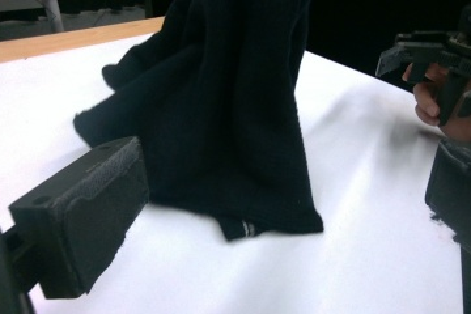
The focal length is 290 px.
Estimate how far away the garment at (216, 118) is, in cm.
21.6
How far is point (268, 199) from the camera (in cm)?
22.9
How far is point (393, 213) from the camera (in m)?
0.28
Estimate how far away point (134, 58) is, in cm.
24.8
